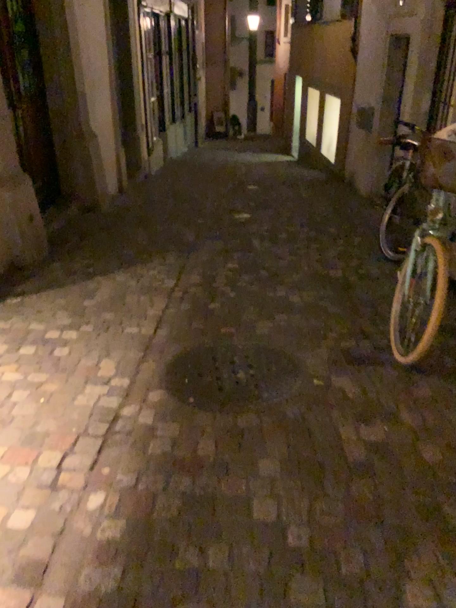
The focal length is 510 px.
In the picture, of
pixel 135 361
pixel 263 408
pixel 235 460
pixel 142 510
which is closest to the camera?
pixel 142 510

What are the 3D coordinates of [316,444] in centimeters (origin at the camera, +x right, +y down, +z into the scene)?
(34, 57, 198)

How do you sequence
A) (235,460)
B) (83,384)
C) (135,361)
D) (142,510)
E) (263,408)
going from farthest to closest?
(135,361), (83,384), (263,408), (235,460), (142,510)

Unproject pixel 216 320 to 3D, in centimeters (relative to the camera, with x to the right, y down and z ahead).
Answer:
(-7, 14, 312)

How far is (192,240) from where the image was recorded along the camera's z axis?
4.73 m

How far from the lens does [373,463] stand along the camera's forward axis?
1865 mm

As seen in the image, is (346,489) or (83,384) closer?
(346,489)

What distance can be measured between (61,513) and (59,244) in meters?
3.30

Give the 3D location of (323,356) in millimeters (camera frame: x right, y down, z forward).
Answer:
(504, 309, 2680)

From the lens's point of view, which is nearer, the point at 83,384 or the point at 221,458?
the point at 221,458

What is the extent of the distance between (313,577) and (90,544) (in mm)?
677

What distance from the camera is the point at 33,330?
9.65ft

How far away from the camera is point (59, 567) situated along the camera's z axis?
149 centimetres

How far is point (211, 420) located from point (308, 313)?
126 cm

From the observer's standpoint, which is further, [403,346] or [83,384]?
[403,346]

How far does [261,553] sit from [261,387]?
964 mm

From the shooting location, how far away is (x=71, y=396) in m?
2.31

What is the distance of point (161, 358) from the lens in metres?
2.68

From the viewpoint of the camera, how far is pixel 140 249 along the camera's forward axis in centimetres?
448

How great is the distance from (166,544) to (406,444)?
3.21 feet

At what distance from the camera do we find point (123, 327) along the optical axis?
9.90ft

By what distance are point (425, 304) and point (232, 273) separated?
1571mm

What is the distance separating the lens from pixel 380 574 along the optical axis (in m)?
1.44
